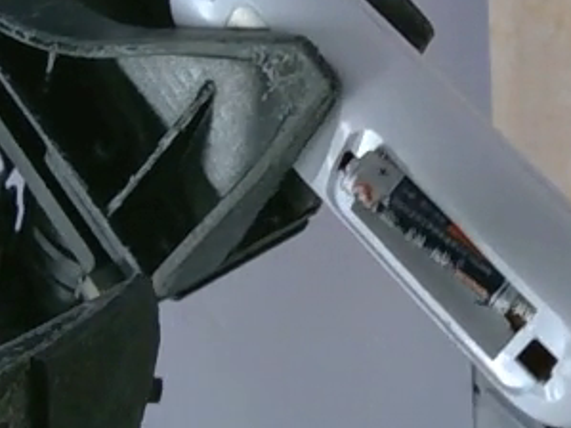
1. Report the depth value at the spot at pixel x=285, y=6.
Estimated at 17.4 centimeters.
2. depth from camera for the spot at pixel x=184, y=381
That's 72.2 centimeters.
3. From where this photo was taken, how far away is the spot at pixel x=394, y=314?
Depth: 74.8 centimeters.
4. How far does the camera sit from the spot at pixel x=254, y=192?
Around 18.7 centimeters.
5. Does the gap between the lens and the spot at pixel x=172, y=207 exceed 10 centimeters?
Yep.
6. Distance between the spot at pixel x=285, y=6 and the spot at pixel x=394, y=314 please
Best guess: 59.8 centimeters.
